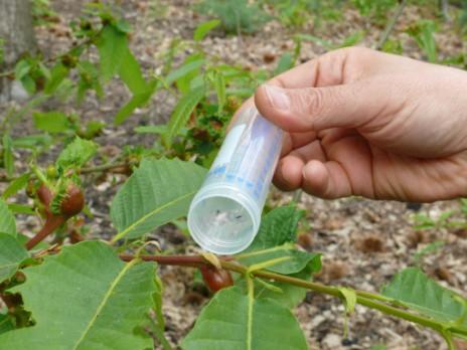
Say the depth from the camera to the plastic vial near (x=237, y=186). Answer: The range from the camera to the plastic vial near (x=237, y=186) is 386 mm.
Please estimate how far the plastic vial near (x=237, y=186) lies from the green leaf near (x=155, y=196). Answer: The Euclidean distance from the plastic vial near (x=237, y=186) to the green leaf near (x=155, y=196) measures 40 mm.
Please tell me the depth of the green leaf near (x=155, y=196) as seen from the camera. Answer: Relative to the camera, the green leaf near (x=155, y=196) sits at a depth of 405 mm.
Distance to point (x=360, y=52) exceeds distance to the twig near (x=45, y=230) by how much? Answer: Point (x=360, y=52) is more remote from the camera than the twig near (x=45, y=230) by 175 mm.
